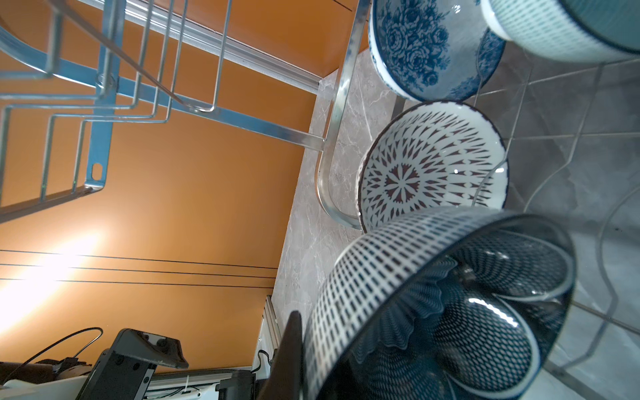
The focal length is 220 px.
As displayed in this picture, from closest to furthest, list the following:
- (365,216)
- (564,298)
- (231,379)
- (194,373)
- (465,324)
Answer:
1. (564,298)
2. (465,324)
3. (365,216)
4. (231,379)
5. (194,373)

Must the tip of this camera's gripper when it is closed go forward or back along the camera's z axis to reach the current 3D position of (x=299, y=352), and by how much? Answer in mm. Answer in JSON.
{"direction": "back", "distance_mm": 24}

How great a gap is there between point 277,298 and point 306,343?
0.718 metres

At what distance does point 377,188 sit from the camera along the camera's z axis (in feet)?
0.610

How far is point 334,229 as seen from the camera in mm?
462

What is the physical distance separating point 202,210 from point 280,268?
304 millimetres

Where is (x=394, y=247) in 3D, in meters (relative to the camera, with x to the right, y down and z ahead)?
(0.023, 0.014, 0.064)

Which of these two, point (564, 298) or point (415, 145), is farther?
point (415, 145)

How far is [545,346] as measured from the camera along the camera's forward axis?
9.8 centimetres

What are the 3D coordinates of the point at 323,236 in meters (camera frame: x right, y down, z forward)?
(0.023, 0.084, 0.496)

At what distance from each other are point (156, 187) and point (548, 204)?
798 mm

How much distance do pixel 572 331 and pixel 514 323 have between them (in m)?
0.093

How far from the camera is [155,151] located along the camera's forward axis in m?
0.636

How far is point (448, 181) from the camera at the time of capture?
0.188m

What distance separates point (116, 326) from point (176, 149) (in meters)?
0.538

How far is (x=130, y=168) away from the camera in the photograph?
62.4 centimetres

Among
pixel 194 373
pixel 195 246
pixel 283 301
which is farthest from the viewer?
pixel 194 373

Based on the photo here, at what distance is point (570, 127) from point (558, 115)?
0.013 m

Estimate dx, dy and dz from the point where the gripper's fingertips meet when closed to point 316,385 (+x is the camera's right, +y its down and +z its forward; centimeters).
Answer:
(0.0, -0.8, -4.1)

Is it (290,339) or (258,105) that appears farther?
(258,105)

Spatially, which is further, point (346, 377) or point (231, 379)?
point (231, 379)

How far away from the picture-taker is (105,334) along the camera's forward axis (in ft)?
2.223

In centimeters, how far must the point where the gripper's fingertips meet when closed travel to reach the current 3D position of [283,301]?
63.0

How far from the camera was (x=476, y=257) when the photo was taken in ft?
0.343

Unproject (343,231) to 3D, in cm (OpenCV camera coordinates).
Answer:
(5.8, 6.4, 42.3)

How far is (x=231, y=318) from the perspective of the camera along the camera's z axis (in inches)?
31.71

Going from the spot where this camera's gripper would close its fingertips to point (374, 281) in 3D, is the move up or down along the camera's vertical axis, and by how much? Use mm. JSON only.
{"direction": "up", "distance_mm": 30}
